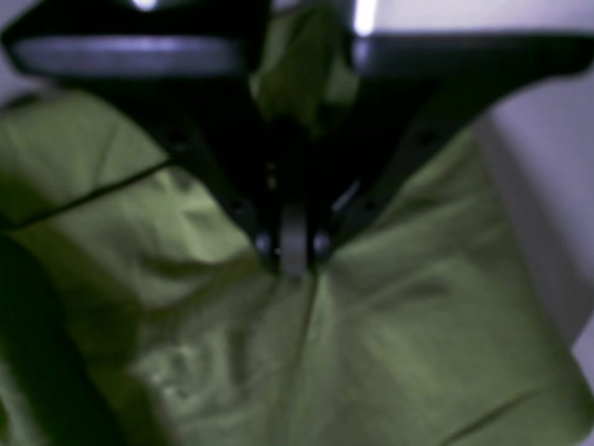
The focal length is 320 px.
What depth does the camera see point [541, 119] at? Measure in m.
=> 0.111
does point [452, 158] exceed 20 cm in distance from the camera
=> no
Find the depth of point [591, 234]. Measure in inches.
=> 4.3
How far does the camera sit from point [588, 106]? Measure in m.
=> 0.110
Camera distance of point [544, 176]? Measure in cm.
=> 11.1
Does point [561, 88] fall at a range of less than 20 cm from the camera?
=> yes
